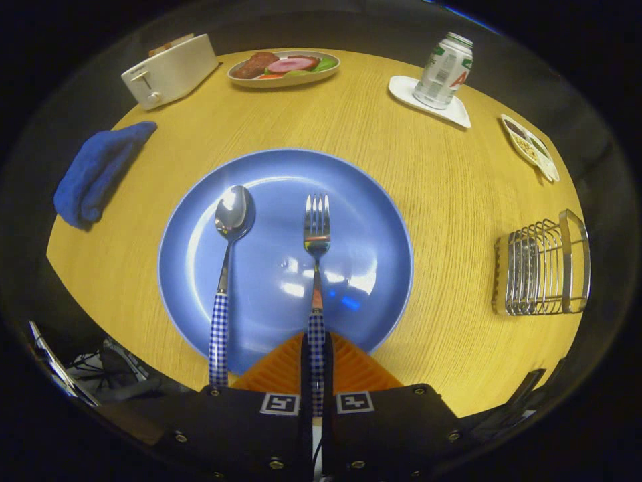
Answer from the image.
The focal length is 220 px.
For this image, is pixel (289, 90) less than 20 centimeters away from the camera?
no
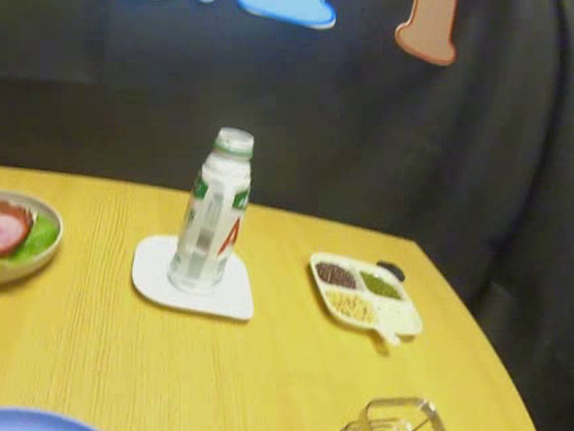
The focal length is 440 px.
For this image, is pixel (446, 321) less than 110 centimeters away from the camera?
yes
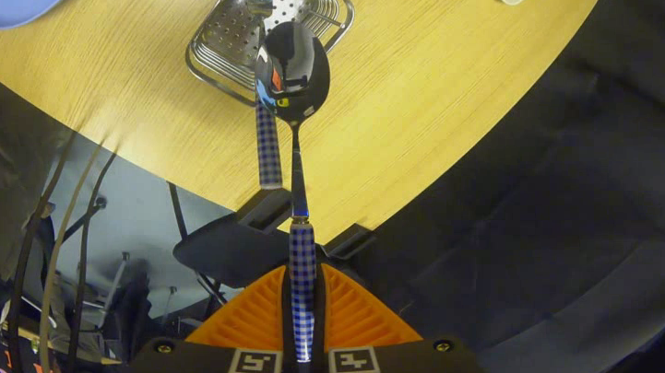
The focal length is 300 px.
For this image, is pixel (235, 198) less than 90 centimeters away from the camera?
yes
